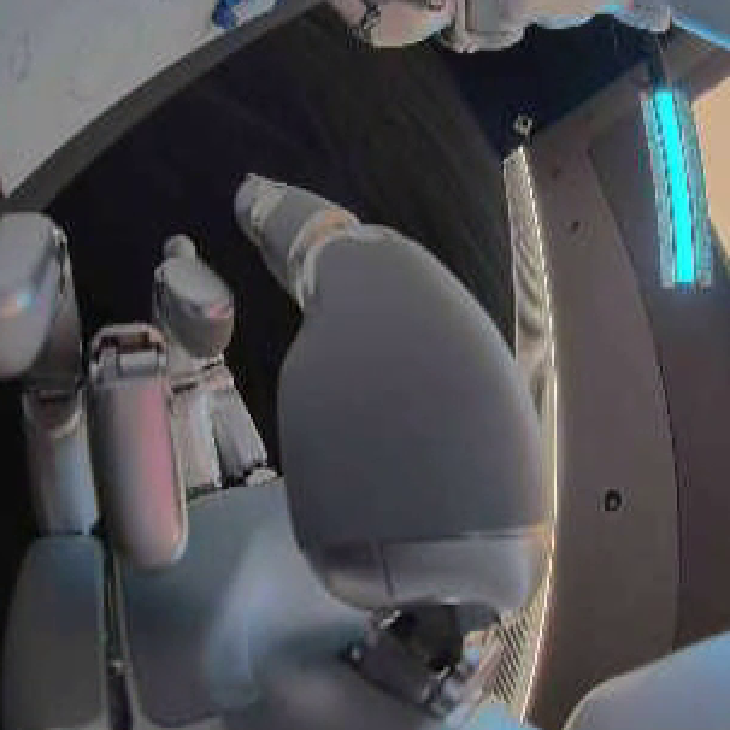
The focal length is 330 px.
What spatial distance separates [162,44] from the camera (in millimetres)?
169

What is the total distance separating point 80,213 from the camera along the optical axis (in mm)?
199

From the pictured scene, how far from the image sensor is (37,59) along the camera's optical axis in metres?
0.070

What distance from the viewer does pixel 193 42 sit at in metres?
0.210

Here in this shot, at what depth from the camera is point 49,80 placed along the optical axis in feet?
0.285

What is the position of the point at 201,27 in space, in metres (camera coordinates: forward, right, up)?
(0.201, -0.138, 0.250)

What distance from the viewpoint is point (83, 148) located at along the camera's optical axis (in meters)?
0.179

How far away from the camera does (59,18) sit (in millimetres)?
66

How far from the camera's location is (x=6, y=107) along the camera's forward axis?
68 mm

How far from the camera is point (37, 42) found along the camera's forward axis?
0.063 m
